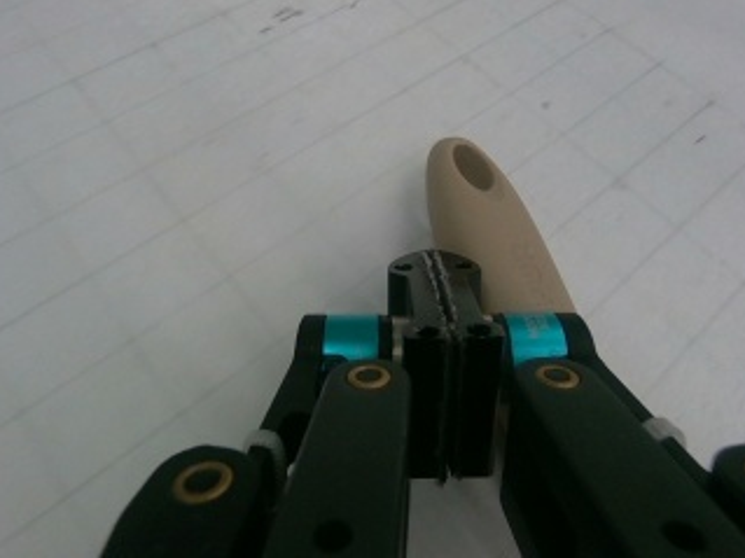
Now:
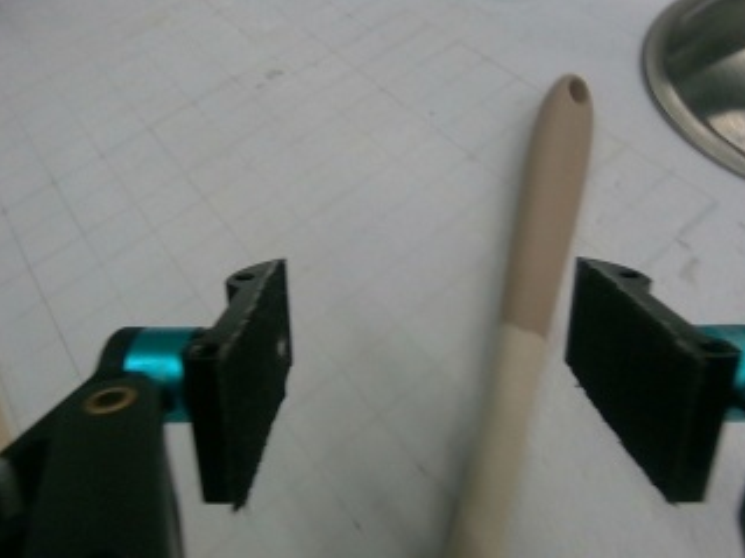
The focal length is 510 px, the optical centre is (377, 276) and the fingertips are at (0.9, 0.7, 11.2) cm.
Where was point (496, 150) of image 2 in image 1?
[657, 175]
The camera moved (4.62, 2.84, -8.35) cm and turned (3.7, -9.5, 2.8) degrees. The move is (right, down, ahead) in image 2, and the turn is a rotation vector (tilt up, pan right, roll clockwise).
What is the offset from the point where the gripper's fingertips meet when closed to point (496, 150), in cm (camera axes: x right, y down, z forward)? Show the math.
Match in image 1: (657, 175)
Lens distortion: small
With the camera's turn undone = (657, 175) rotated by (-3.7, 9.5, -2.8) degrees = (769, 182)
Shift in x = 769 − 496 = 273 px
Pixels from centre = 769 − 377 = 392 px
Depth = (focal length × move right − pixels from centre × move ahead) / shift = (510 × 4.62 − 392 × (-8.35)) / 273 = (2356.2 − (-3273.2)) / 273 = 5629.4 / 273 = 20.6 cm
Right of the camera = (x − centre x) × depth / focal length = (496 − 377) × 20.6 / 510 = 4.8 cm
Down from the camera = (y − centre y) × depth / focal length = (150 − 276) × 20.6 / 510 = -5.1 cm
Offset = (right, down, depth) − fingertips = (4.8, -5.1, 20.6) − (0.9, 0.7, 11.2) = (3.9, -5.8, 9.4) cm
Would closing now pinch that exact spot? no
